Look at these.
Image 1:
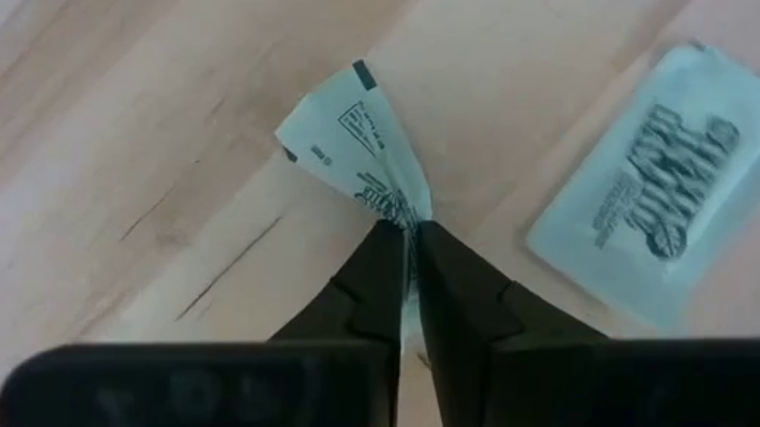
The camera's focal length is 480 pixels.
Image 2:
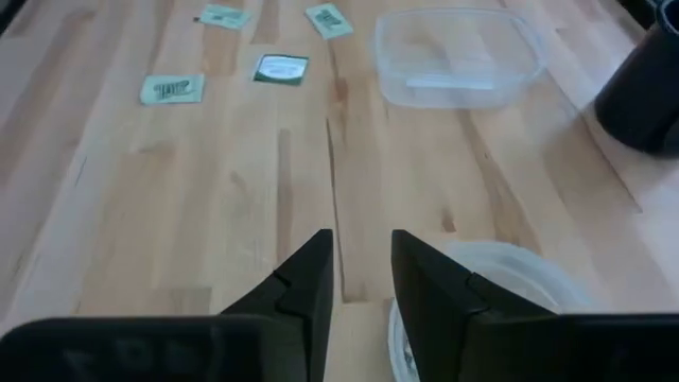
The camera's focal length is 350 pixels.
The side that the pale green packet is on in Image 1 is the right.
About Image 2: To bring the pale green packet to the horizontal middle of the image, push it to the right.
